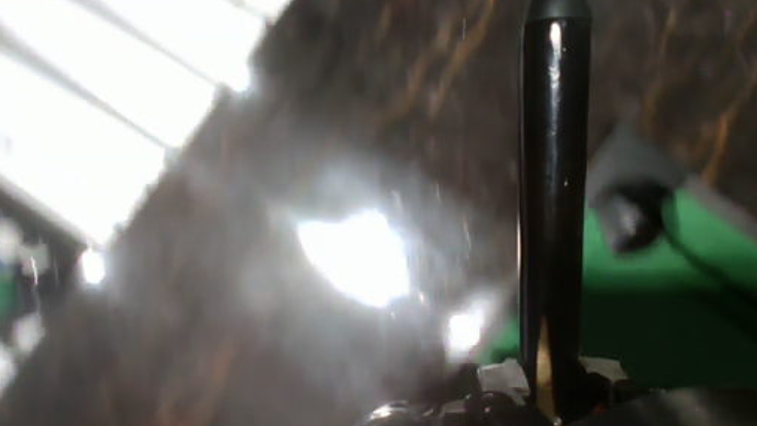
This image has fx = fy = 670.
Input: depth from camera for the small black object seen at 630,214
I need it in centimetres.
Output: roughly 33.0 cm
